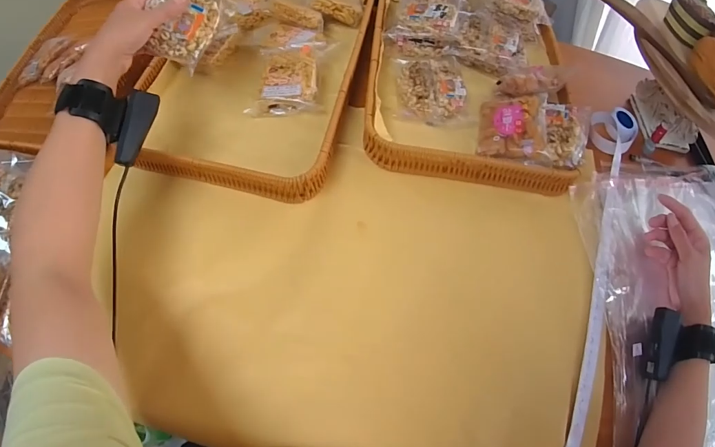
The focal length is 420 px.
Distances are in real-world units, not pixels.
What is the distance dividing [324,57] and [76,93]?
30.4cm

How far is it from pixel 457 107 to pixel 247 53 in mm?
270

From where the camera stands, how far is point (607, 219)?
40.3 centimetres

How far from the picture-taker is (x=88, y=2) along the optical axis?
545 millimetres

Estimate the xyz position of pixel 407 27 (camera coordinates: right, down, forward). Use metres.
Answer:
(0.068, -0.233, 0.469)

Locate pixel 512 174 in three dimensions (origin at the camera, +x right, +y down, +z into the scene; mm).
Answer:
(157, -47, 403)

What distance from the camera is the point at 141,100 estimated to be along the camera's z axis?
1.079 feet

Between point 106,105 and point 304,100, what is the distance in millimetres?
211

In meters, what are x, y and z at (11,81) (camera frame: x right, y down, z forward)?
(-0.530, -0.223, 0.466)

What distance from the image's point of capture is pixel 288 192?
0.392m

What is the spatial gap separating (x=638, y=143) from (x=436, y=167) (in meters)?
0.309

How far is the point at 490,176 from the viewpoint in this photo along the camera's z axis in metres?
0.415

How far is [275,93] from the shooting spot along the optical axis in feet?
1.446

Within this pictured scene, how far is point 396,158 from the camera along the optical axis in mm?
422

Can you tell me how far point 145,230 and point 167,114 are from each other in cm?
15.7

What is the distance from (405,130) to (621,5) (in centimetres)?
31.7

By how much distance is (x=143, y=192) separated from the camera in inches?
16.58

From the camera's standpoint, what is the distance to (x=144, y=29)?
1.074 ft
